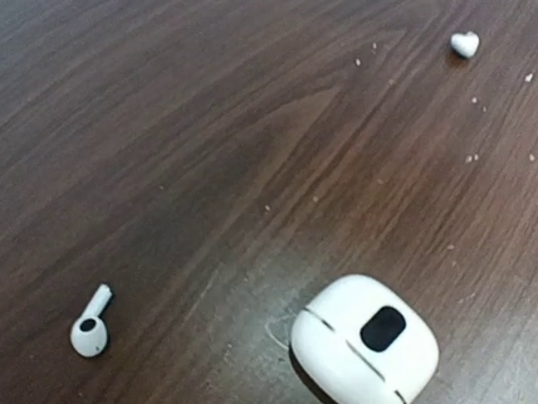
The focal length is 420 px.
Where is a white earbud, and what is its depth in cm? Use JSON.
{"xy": [89, 332], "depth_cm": 14.7}
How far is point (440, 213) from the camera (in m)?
0.198
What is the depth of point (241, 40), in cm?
25.0
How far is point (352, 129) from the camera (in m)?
0.219
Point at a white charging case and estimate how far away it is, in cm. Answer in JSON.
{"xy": [363, 345], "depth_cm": 14.3}
